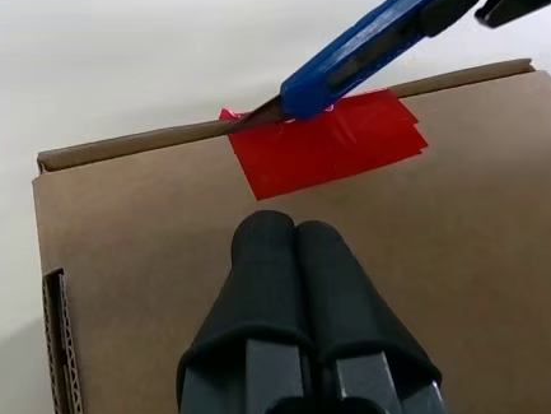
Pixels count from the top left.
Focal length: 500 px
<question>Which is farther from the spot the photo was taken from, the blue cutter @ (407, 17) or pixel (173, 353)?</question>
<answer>The blue cutter @ (407, 17)</answer>
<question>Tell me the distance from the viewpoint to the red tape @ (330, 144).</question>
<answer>13.9 cm</answer>
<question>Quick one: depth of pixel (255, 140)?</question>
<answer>13.8 cm</answer>
